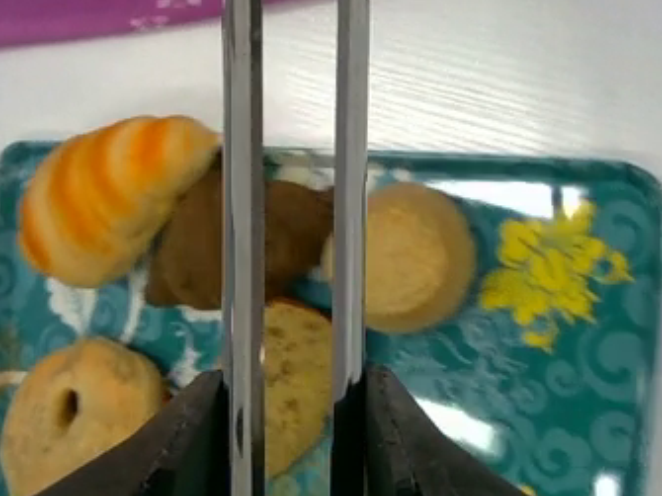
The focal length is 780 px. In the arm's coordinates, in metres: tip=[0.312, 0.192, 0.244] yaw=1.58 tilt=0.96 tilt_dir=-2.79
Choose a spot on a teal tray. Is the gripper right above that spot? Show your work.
Teal tray: pixel (538, 376)
Where the gripper would land: (527, 326)
Gap right in the picture: about 0.005 m
Gap up in the picture: about -0.022 m
Picture right, in the arm's axes = (cos(yaw), sin(yaw)) = (cos(1.58), sin(1.58)) = (-0.009, 1.000)
Picture up, in the arm's axes = (-sin(yaw), cos(yaw)) = (-1.000, -0.009)
Move = gap right * picture right + gap up * picture up = 0.005 * (-0.009, 1.000) + (-0.022) * (-1.000, -0.009) = (0.022, 0.005) m
New position = tip + move = (0.312, 0.192) + (0.022, 0.005) = (0.334, 0.197) m
Distance to move = sqrt(0.022^2 + 0.005^2) = 0.023 m
Lined up (within 0.02 m)? 0.023 >= 0.02, so no
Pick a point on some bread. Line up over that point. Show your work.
Bread: pixel (93, 390)
Where the gripper would land: (527, 326)
Gap right in the picture: about -0.221 m
Gap up in the picture: about -0.036 m
Picture right, in the arm's axes = (cos(yaw), sin(yaw)) = (cos(1.58), sin(1.58)) = (-0.009, 1.000)
Picture up, in the arm's axes = (-sin(yaw), cos(yaw)) = (-1.000, -0.009)
Move = gap right * picture right + gap up * picture up = -0.221 * (-0.009, 1.000) + (-0.036) * (-1.000, -0.009) = (0.038, -0.221) m
New position = tip + move = (0.312, 0.192) + (0.038, -0.221) = (0.350, -0.029) m
Distance to move = sqrt(0.038^2 + (-0.221)^2) = 0.224 m
Lined up before moving (within 0.02 m)? 0.224 >= 0.02, so no
